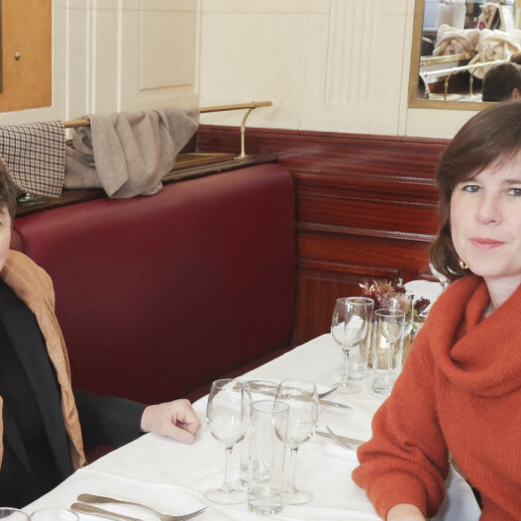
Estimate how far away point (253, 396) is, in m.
1.742
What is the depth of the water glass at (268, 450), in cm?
142.2
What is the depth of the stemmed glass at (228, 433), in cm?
149.6
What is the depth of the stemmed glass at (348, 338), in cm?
207.2
